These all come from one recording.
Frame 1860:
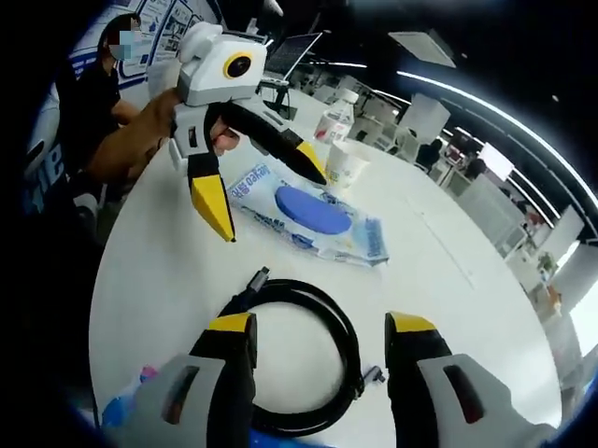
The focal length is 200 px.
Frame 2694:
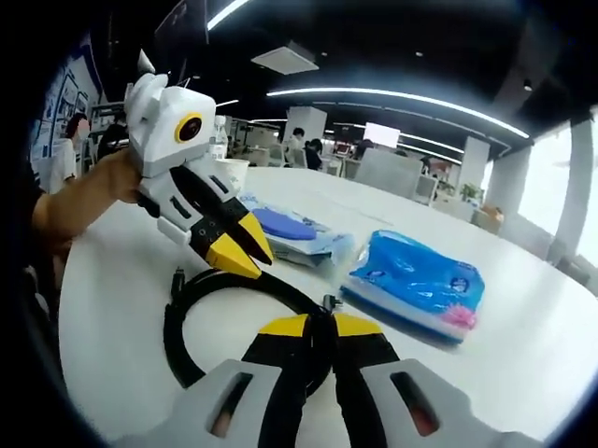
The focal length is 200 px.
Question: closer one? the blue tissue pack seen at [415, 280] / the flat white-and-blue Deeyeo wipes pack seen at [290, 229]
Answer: blue tissue pack

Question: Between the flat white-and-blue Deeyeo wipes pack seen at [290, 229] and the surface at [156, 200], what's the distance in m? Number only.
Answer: 0.174

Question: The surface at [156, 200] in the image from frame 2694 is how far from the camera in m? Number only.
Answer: 0.113

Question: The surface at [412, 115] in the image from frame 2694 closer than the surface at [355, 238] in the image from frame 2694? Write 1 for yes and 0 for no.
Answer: 0

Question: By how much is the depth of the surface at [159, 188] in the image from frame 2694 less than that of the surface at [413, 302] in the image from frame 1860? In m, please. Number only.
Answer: 0.107

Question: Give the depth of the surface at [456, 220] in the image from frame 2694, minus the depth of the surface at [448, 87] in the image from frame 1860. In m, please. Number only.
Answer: -2.015

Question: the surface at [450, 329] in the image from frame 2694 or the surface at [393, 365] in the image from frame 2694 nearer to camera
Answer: surface at [393, 365] in the image from frame 2694

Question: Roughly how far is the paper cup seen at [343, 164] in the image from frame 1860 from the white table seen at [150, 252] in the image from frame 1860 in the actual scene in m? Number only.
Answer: 0.283

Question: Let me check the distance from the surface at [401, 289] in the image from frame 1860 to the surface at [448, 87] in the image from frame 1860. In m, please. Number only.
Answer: 4.868

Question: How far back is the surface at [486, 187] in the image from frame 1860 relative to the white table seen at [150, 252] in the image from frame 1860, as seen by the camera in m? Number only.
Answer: 0.829

